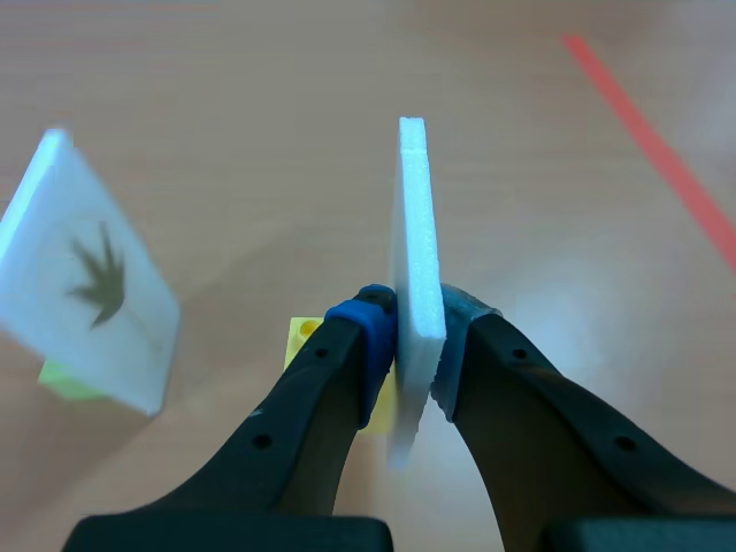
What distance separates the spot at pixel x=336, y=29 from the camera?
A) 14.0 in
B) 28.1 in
A)
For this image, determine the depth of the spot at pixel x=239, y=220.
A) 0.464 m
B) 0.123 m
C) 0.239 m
C)
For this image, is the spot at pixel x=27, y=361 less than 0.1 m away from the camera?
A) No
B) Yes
A)
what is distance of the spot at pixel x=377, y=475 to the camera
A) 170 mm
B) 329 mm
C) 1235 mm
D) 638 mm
A)
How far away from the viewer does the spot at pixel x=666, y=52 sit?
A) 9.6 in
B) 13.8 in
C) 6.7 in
B)
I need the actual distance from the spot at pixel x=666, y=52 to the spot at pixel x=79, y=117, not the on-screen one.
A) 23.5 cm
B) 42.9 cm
B)
